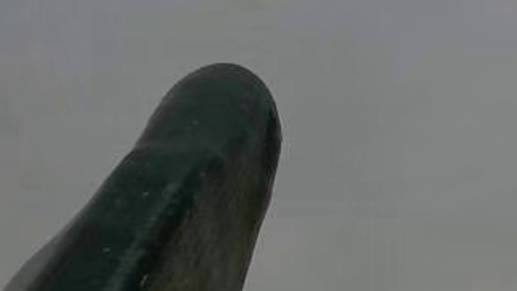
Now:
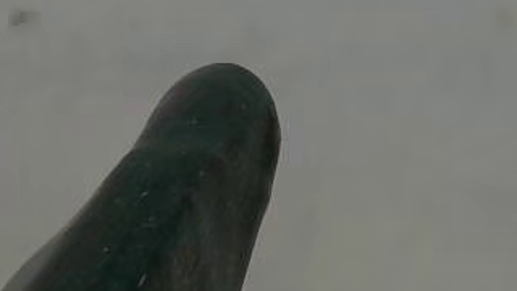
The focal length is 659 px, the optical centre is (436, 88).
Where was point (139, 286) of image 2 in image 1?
on the gripper
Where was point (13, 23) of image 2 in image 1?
out of view
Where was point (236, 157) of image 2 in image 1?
on the gripper
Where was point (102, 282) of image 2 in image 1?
on the gripper
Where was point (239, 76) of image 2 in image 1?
on the gripper
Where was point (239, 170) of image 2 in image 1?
on the gripper
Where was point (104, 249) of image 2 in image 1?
on the gripper
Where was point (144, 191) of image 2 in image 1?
on the gripper
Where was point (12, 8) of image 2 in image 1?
out of view
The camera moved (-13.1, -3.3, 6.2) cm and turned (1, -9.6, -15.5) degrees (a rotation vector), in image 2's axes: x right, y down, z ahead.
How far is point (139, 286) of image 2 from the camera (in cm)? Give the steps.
Same point in image 1: it moves with the camera, so can't triangulate
Depth by eye ≈ 5.8 cm
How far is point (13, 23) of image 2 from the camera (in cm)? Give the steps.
Same point in image 1: out of view, so can't triangulate
Depth by eye ≈ 43.4 cm
